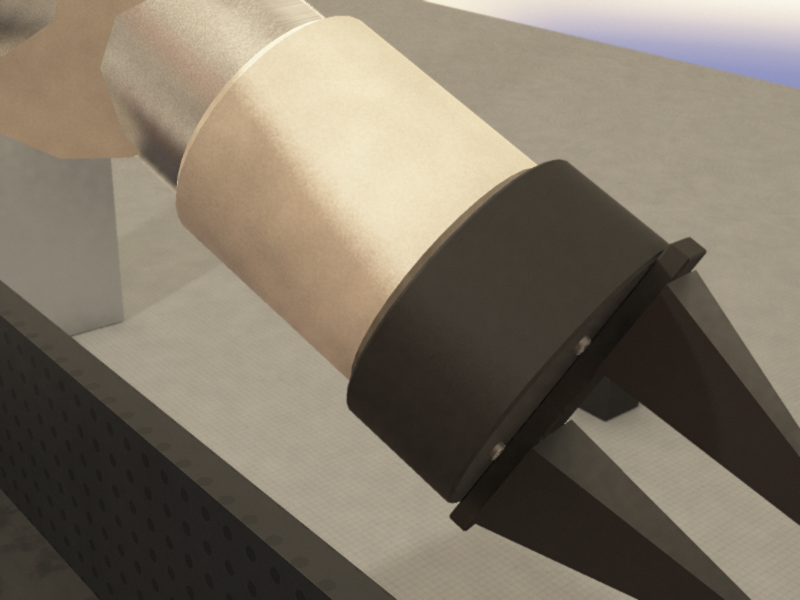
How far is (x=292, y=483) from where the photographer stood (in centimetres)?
186.0

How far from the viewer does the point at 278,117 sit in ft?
0.912

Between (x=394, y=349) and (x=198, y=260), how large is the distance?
2.476 m

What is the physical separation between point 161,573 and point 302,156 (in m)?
0.363

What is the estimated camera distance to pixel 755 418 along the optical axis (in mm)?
262

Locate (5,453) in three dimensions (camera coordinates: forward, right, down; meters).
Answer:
(0.735, -0.250, 0.097)

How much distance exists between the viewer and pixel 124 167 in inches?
130.08

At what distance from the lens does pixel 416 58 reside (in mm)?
4656

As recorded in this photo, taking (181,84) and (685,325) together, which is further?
(181,84)

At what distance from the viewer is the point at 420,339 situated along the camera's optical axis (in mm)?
260

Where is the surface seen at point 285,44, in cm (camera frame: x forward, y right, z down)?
(28.5, -2.8, -6.3)

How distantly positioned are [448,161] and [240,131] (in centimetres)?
5.1

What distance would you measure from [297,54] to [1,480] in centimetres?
55.7

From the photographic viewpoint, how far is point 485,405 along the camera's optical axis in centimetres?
25.5

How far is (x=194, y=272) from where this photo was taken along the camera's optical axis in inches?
103.49

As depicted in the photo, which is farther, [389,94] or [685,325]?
[389,94]

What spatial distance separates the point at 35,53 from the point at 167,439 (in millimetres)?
287

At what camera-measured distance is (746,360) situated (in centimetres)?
27.4

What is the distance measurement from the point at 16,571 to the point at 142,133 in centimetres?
46.1

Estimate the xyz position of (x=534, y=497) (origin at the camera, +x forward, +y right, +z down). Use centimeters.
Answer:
(28.3, 3.3, 4.8)
